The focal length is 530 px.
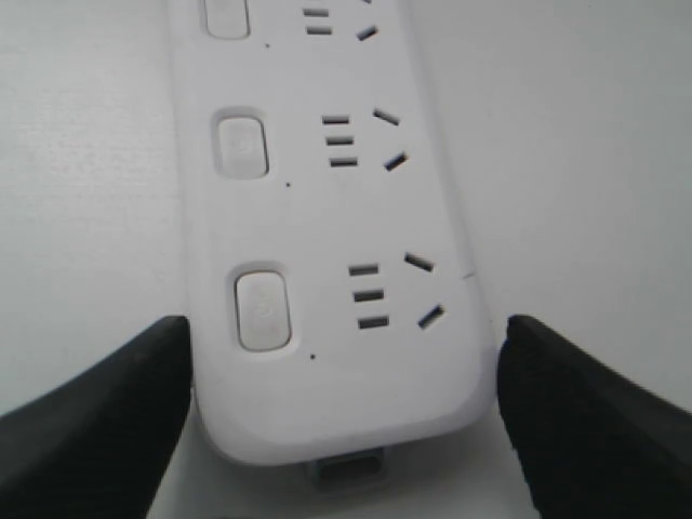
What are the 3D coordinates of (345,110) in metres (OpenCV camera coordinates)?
(0.000, -0.031, 0.134)

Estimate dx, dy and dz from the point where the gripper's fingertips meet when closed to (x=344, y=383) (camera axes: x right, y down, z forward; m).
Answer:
(-0.002, -0.001, -0.009)

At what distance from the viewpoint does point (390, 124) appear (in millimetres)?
135

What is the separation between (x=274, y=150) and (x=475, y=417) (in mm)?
76

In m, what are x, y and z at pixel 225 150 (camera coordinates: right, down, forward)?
(-0.028, -0.020, 0.125)

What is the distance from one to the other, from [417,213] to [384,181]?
0.011 meters

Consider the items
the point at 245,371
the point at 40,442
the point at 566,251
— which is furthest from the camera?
the point at 566,251

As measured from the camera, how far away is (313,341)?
0.113m

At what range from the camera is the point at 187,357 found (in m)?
0.113

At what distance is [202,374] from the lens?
0.108 m

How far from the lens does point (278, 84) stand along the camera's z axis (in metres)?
0.133

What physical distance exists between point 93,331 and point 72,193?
1.57 inches

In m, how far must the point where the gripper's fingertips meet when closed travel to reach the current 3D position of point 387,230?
0.034

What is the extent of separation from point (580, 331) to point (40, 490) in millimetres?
150

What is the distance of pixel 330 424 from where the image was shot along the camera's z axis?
0.107m

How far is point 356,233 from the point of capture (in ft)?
0.404

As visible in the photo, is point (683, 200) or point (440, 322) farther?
point (683, 200)

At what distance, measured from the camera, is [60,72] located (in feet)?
0.531

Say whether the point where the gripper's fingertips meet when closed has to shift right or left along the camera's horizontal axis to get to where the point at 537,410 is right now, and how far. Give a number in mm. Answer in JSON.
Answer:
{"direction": "right", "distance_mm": 34}

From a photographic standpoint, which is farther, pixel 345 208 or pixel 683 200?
pixel 683 200

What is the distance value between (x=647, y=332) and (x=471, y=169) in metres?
0.075

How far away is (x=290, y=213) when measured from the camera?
12.2 centimetres

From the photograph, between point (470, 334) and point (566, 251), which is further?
point (566, 251)

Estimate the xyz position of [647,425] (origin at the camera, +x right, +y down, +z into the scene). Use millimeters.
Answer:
(41, 26, 74)

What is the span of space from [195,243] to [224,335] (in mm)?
22

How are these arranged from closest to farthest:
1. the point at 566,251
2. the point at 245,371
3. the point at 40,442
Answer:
the point at 40,442 < the point at 245,371 < the point at 566,251

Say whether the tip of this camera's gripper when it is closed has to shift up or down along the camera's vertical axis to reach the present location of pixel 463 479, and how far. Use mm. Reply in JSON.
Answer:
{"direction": "down", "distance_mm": 33}
